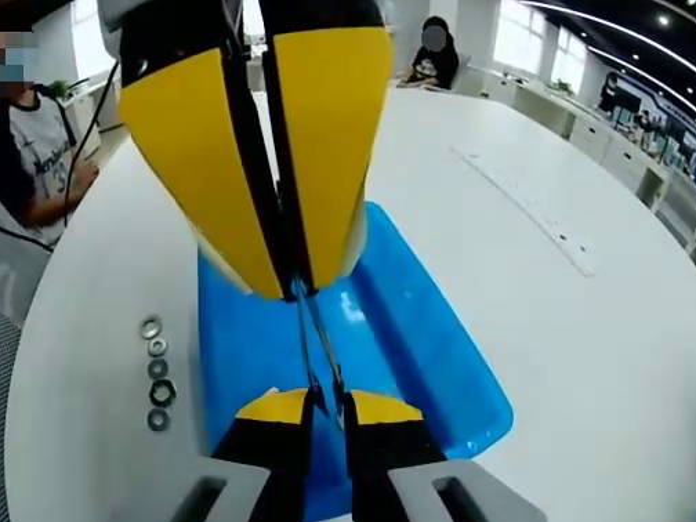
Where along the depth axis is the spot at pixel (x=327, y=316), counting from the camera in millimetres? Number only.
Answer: 192
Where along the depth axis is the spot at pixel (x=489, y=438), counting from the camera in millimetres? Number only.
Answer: 94
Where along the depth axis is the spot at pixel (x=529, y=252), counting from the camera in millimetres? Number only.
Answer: 263
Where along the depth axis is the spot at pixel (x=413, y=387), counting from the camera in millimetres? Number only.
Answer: 160
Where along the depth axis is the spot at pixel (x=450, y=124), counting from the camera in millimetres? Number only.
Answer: 536
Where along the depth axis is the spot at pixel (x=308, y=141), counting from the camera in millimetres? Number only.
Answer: 45
